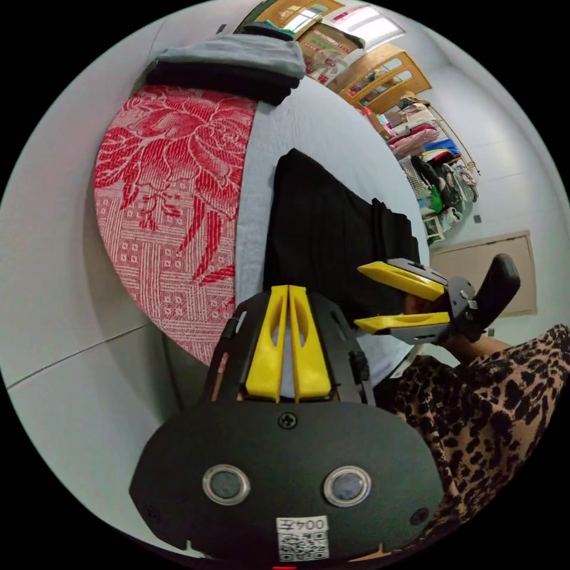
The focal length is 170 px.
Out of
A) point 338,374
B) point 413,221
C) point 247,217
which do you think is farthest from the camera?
point 413,221

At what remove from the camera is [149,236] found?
0.137 meters

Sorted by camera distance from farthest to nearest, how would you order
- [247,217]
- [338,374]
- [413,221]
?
1. [413,221]
2. [247,217]
3. [338,374]

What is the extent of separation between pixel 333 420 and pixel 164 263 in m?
0.190

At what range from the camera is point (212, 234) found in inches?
6.90

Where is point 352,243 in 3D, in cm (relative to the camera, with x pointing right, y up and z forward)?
(11.9, 8.5, 29.1)

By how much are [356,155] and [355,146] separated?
6.3 cm

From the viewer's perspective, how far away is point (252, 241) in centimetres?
19.8

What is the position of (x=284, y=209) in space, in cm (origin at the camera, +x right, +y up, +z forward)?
(-0.5, 11.3, 22.1)

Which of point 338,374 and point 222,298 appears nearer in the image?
point 338,374

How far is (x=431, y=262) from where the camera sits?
1.840m

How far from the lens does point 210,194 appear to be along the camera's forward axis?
0.573 feet

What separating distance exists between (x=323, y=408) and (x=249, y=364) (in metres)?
0.037

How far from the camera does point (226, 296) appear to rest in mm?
178

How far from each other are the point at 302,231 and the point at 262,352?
198 millimetres

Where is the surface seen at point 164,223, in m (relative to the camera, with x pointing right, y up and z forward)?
(-0.136, 0.073, 0.146)

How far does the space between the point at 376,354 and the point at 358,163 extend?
52.3 centimetres

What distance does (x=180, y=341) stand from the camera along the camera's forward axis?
0.148m

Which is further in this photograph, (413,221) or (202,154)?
(413,221)

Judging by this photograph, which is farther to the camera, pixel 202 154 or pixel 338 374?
pixel 202 154

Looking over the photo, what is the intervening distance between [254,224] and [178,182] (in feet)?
0.372

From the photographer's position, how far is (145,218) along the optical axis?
134 mm

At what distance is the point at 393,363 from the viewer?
391 millimetres
